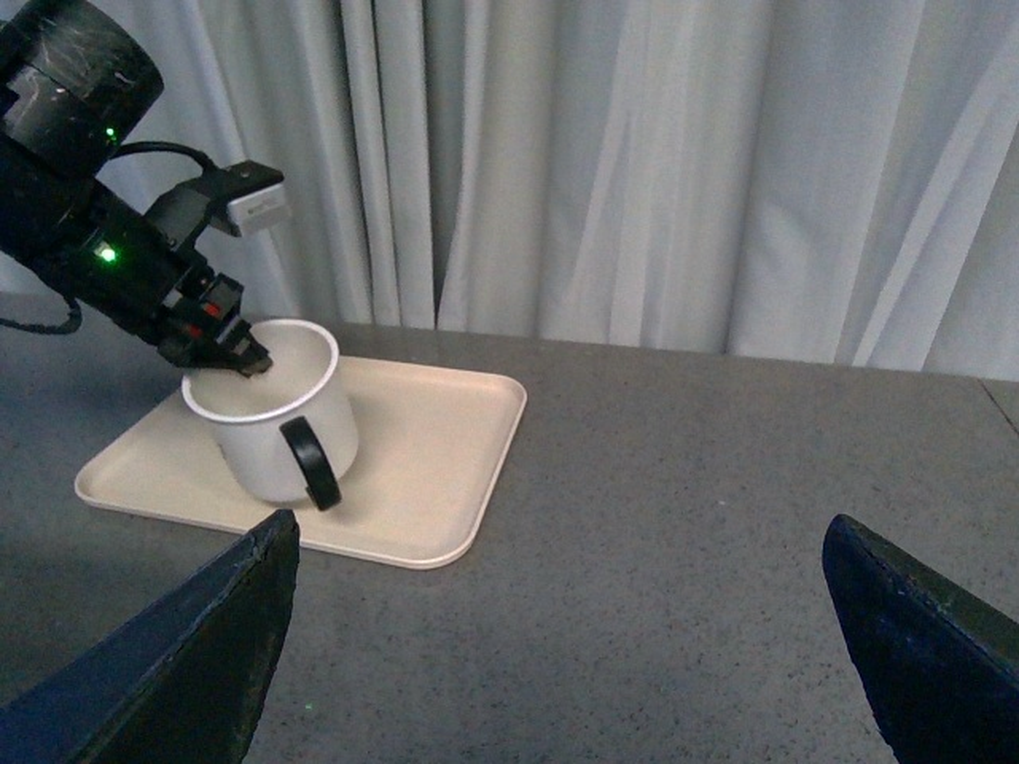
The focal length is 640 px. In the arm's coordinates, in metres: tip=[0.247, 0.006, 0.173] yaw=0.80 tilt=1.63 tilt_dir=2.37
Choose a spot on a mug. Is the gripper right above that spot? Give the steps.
Mug: pixel (284, 428)
Going straight down, the gripper lands: below the image
Gap right in the image ~ -0.148 m
Gap up in the image ~ 0.252 m
Image right, in the arm's axes = (cos(yaw), sin(yaw)) = (cos(0.80), sin(0.80)) = (0.697, 0.717)
Image up, in the arm's axes = (-sin(yaw), cos(yaw)) = (-0.717, 0.697)
Move = gap right * image right + gap up * image up = -0.148 * (0.697, 0.717) + 0.252 * (-0.717, 0.697) = (-0.284, 0.070) m
Goal = tip + move = (0.247, 0.006) + (-0.284, 0.070) = (-0.037, 0.076) m
Length of the move = sqrt((-0.284)**2 + 0.070**2) = 0.292 m
Lined up (within 0.02 m)? 0.292 >= 0.02, so no
